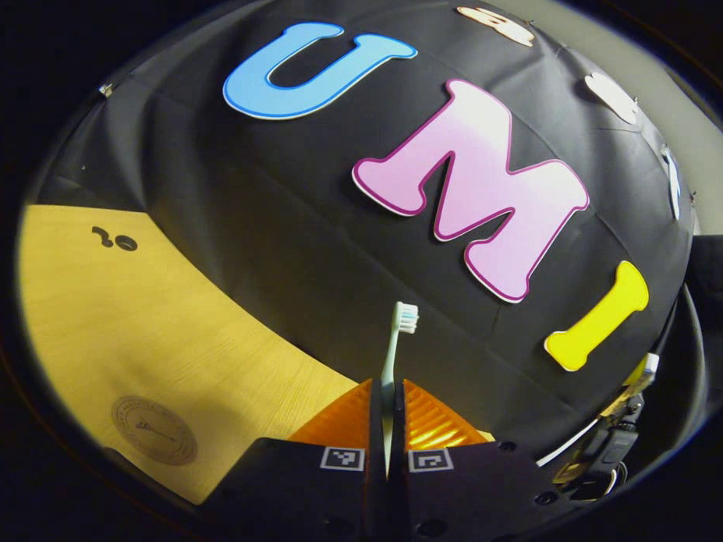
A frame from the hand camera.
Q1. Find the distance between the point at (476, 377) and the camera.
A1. Roughly 41.7 centimetres.

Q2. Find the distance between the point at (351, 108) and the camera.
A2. Roughly 32.1 centimetres.

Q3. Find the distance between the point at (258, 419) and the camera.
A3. Roughly 24.4 centimetres.

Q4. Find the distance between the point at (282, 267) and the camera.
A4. Roughly 40.5 centimetres.

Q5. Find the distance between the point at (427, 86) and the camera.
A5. Roughly 29.8 centimetres.

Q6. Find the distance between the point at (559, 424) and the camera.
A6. Roughly 44.6 centimetres.

